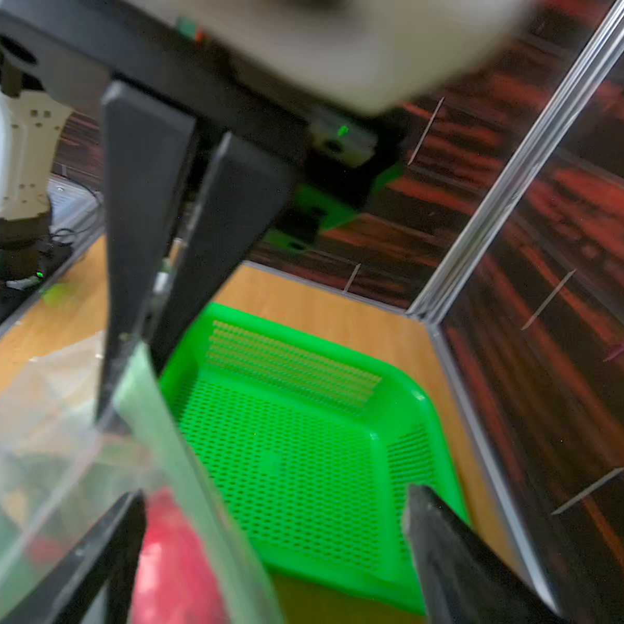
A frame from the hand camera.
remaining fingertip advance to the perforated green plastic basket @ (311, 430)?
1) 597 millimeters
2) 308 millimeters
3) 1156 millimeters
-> 2)
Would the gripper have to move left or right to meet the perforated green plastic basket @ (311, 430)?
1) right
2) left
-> 1)
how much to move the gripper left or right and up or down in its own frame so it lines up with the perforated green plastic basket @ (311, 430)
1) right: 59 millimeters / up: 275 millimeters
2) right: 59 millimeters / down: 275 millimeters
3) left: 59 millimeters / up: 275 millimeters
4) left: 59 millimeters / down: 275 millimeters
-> 2)
